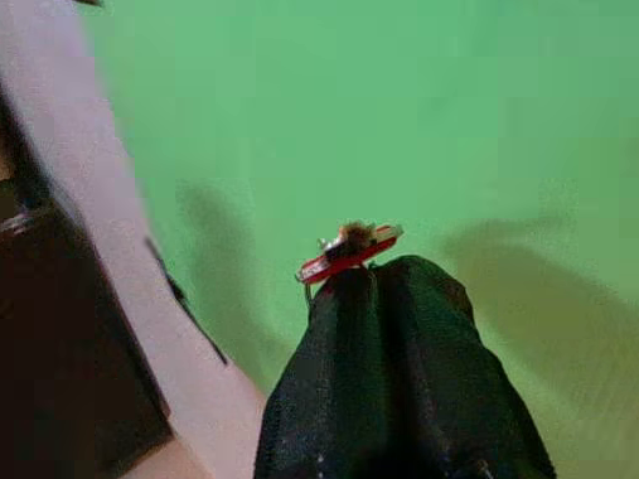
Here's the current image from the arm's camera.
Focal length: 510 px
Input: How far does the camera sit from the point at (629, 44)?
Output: 8 centimetres
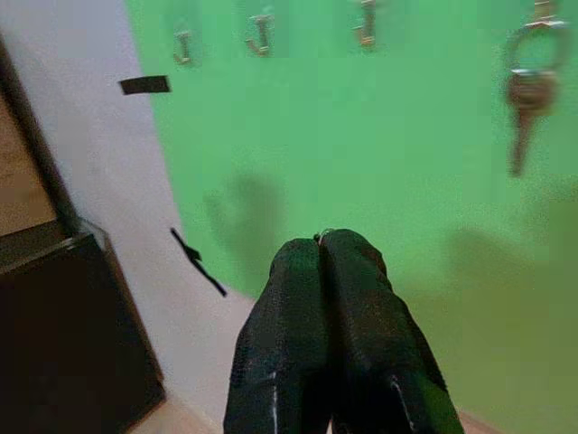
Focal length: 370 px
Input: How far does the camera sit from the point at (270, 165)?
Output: 32 centimetres
